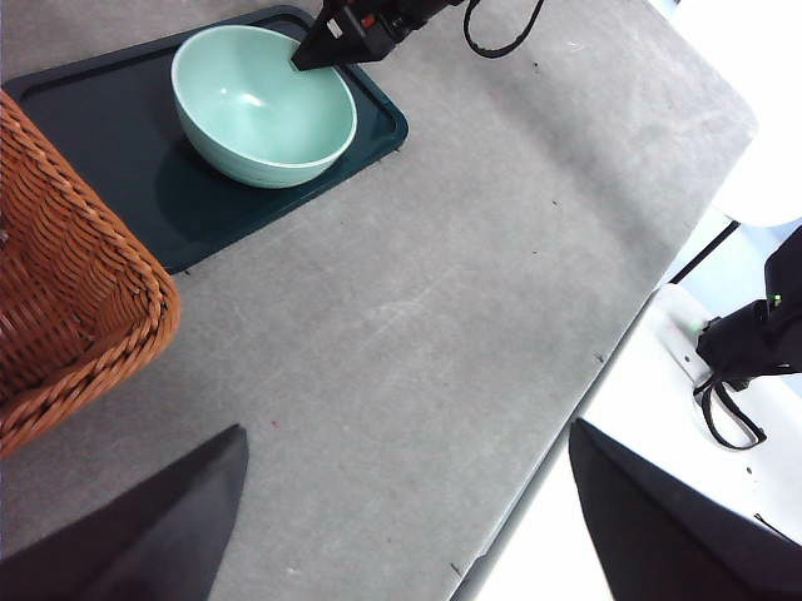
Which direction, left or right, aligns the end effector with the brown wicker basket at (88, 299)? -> left
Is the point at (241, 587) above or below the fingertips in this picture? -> below
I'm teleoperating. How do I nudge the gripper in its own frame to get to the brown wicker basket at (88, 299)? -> 6.8 inches to the left, 1.4 inches down, 7.1 inches forward
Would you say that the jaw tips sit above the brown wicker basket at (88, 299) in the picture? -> no
